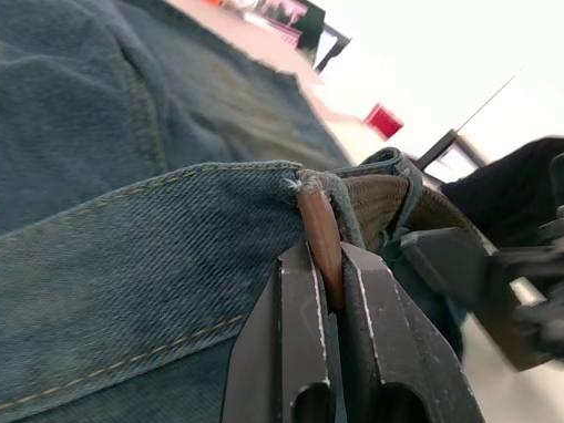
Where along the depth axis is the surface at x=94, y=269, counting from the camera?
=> 11.4 cm
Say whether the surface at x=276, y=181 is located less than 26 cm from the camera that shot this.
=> yes
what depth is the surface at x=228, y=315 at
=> 11.6 cm
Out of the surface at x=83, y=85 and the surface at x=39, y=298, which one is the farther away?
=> the surface at x=83, y=85
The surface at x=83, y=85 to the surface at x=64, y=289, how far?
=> 13.1 cm
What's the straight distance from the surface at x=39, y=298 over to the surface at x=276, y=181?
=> 6.7 cm
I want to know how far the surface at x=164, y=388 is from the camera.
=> 10.6 cm
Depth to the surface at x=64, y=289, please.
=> 11.1 cm
